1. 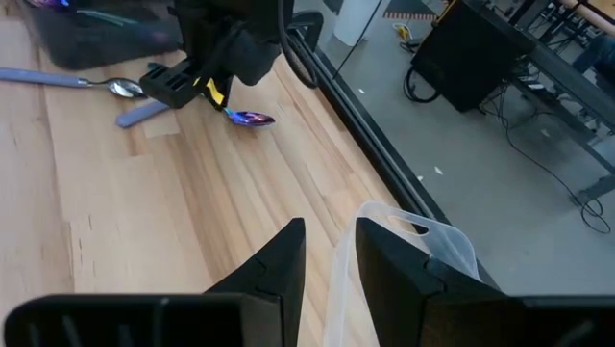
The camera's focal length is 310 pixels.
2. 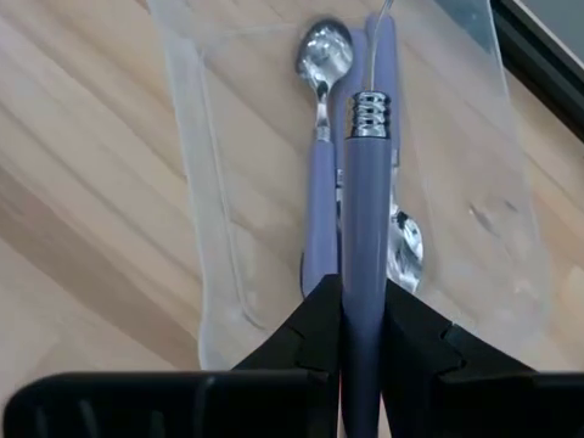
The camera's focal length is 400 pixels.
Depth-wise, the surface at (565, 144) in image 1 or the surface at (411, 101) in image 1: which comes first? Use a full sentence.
Out of the surface at (565, 144) in image 1 and the surface at (411, 101) in image 1, closest to the camera is the surface at (411, 101) in image 1.
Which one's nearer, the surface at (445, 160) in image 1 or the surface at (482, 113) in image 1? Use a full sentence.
From the camera's viewpoint, the closer of the surface at (445, 160) in image 1 and the surface at (482, 113) in image 1 is the surface at (445, 160) in image 1.
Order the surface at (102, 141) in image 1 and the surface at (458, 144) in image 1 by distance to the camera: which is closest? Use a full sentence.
Depth-wise, of the surface at (102, 141) in image 1 and the surface at (458, 144) in image 1, the nearer is the surface at (102, 141) in image 1.
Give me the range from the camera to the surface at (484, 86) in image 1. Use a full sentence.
Along the camera's viewing axis, the surface at (484, 86) in image 1 is 2.18 metres out.
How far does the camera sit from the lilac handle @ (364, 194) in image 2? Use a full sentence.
The lilac handle @ (364, 194) in image 2 lies at roughly 0.09 metres from the camera.
